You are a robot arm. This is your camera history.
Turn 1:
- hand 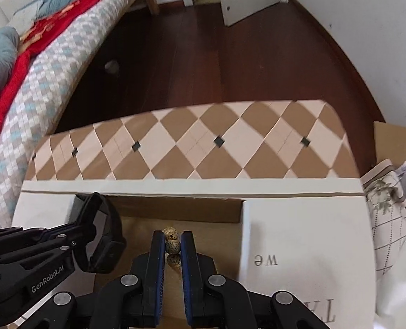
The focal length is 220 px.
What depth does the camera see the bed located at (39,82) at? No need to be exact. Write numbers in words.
Nineteen inches.
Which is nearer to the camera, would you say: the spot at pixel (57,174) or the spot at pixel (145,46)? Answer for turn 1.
The spot at pixel (57,174).
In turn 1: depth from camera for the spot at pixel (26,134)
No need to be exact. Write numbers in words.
Sixteen inches.
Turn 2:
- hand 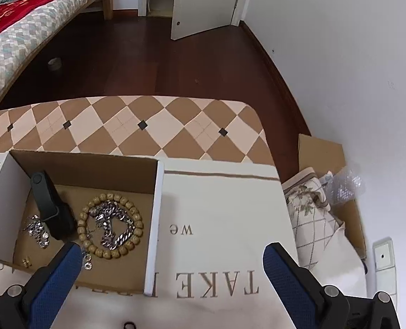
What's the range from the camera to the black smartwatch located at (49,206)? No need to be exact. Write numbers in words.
Seven inches.
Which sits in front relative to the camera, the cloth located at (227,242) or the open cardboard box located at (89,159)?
The open cardboard box.
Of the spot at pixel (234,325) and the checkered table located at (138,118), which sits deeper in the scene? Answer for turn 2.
The checkered table located at (138,118).
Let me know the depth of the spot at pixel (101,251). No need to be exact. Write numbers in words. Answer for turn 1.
Six inches.
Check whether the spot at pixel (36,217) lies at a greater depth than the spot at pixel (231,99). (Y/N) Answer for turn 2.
N.
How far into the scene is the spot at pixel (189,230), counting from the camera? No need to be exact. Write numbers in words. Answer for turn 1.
Nine inches.
